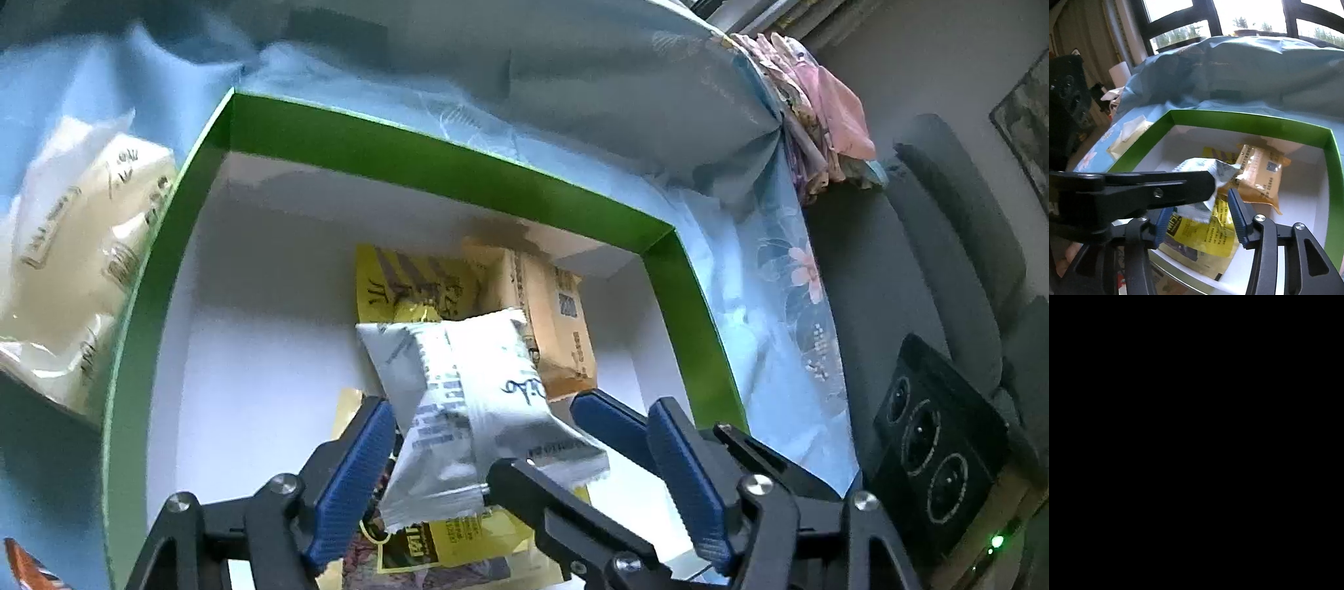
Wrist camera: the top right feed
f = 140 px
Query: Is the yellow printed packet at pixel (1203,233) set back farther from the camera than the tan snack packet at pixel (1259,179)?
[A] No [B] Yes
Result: A
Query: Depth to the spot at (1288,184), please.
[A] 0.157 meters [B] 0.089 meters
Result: A
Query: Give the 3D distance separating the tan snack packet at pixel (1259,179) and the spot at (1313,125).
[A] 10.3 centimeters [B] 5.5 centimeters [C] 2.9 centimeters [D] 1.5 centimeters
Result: A
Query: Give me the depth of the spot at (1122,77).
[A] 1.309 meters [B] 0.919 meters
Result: B
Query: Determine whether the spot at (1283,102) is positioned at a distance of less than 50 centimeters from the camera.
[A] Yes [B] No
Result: A
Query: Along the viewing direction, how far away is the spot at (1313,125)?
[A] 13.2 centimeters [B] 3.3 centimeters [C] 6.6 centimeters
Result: A
